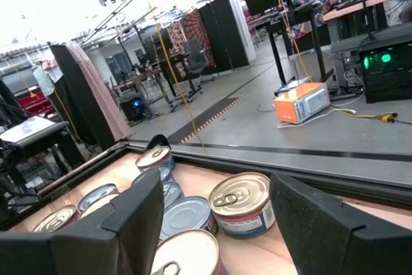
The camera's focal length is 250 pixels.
Depth reading at the tins at (242, 202), in cm? Reply in plain English. About 31.2 centimeters from the camera.
Is the tins at (242, 202) to the gripper's left or to its right? Reply in plain English. Looks like right.
Vertical offset of the tins at (242, 202) w.r.t. gripper axis, gripper frame. Measure in cm. Reply in plain English. 12.9 centimeters down relative to the gripper axis.
